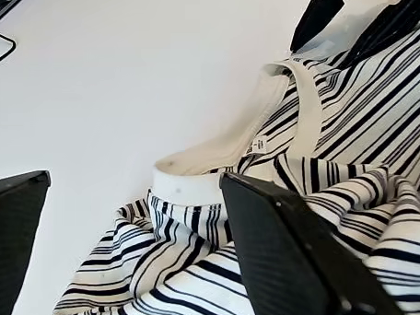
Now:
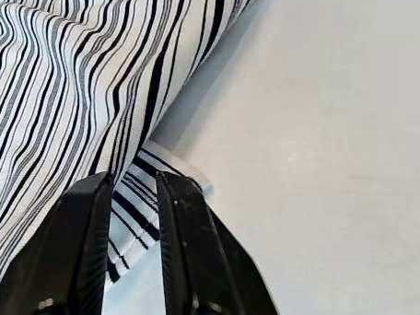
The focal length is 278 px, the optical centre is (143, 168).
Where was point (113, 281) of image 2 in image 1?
out of view
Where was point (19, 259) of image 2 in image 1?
on the gripper
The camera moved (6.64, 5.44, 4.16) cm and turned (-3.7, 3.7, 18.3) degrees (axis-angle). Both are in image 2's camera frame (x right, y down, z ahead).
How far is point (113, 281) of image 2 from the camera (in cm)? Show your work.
In image 1: out of view, so can't triangulate
Estimated depth ≈ 13.1 cm
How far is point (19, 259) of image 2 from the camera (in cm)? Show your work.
In image 1: it moves with the camera, so can't triangulate
Estimated depth ≈ 6.1 cm
